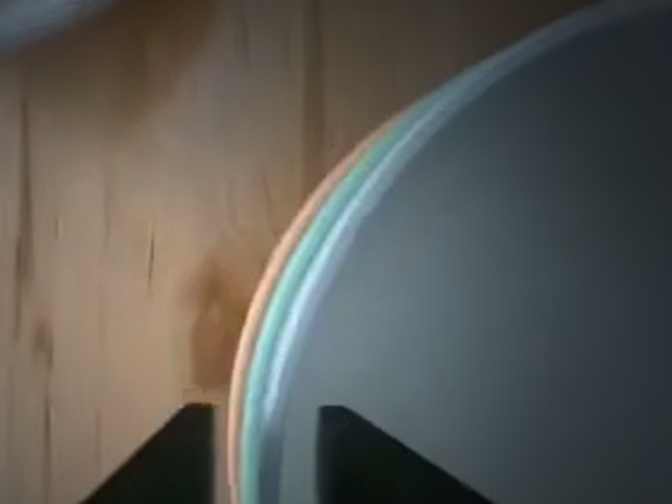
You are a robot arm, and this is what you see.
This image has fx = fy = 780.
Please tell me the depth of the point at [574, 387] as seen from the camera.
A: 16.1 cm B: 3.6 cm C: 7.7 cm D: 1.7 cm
A
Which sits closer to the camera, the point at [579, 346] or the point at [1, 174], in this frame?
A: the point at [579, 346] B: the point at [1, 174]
A
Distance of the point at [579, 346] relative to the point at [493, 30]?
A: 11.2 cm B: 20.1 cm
A
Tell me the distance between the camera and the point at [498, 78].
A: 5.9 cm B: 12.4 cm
B
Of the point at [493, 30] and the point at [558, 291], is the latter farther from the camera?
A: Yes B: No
B
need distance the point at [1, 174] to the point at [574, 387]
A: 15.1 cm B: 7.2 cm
A
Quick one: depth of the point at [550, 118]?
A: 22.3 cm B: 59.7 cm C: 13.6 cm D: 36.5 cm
C
